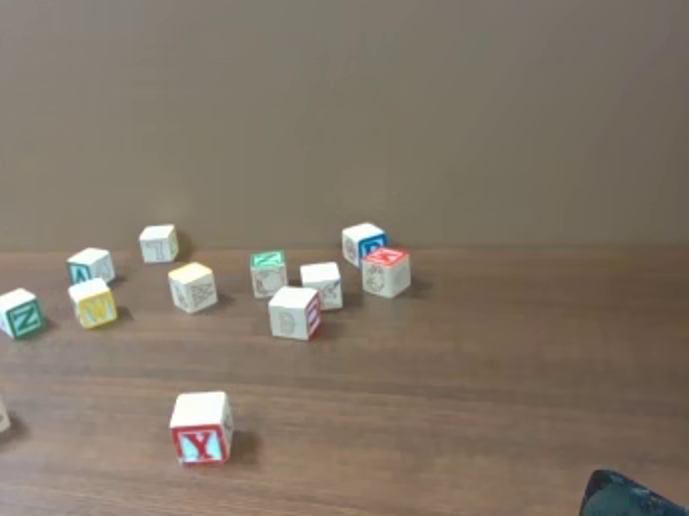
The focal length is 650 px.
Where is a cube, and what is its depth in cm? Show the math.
Pixel: (203, 415)
Edge pixels: (202, 393), (202, 463)
Size in pixels = 463 − 393 = 70 px
Real size ≈ 4.1 cm
Depth = focal length × real size ÷ size in pixels = 650 × 4.1 ÷ 70 = 38.1 cm
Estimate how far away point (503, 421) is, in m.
0.388
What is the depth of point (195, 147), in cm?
64.2
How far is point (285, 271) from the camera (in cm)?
56.9
